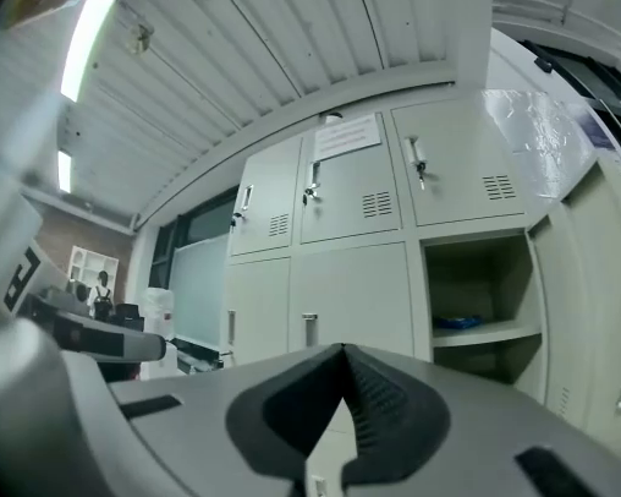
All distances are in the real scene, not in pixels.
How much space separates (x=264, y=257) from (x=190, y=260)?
2455 mm

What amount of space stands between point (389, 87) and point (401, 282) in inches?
59.39

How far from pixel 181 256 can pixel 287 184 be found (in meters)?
2.810

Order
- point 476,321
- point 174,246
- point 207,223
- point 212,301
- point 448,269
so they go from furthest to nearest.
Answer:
point 174,246
point 207,223
point 212,301
point 448,269
point 476,321

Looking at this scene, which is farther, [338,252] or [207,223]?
[207,223]

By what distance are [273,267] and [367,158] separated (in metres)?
0.398

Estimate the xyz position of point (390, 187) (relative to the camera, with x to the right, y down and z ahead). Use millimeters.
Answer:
(188, -148, 407)

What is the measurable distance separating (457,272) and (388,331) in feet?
1.577

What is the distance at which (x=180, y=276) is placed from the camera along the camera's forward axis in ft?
8.236

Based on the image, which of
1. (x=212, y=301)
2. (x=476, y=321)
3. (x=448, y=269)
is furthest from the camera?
(x=212, y=301)

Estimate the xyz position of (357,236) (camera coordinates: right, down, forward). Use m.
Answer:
(0.107, -0.027, 0.415)

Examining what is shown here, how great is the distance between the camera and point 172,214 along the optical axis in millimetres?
2945

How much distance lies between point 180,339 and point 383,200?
3117mm

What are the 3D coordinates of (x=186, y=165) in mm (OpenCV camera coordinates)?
(-1703, -1103, 2248)

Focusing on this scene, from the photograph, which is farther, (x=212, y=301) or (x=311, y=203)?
(x=212, y=301)

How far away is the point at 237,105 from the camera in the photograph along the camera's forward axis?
4.916 ft

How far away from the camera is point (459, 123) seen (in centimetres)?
35.4

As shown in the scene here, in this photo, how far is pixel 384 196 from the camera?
409 millimetres

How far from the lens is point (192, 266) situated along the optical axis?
236.1 centimetres

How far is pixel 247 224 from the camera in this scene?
0.639 metres

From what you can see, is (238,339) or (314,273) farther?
(238,339)

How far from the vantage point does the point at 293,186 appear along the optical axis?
0.573m

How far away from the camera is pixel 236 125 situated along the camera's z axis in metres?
1.707
